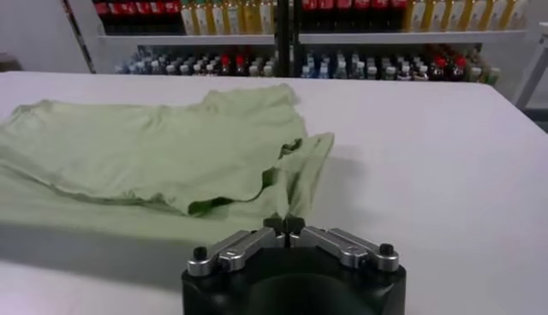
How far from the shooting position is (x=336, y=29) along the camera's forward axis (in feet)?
3.998

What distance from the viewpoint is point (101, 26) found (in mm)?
1391

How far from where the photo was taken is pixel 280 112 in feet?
1.601

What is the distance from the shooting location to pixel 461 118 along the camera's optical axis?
0.467 m

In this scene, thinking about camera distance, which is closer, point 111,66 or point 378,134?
point 378,134

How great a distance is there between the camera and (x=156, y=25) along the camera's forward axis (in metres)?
1.337

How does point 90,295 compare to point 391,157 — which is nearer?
point 90,295

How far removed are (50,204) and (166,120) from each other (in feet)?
0.687

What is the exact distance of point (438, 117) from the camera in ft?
1.548

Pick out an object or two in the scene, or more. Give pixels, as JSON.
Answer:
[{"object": "hem there", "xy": [283, 204]}]

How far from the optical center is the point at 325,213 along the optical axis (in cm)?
31.9

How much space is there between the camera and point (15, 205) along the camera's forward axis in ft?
1.095

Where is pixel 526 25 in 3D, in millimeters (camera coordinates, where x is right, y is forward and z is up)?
(971, 1101, 529)

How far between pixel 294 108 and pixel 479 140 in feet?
0.958

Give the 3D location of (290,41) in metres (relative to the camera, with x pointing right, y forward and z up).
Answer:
(0.058, 1.202, 0.507)

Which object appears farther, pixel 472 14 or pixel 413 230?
pixel 472 14

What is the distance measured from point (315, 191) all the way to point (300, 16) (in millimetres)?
1073

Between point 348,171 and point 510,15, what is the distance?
1221 mm
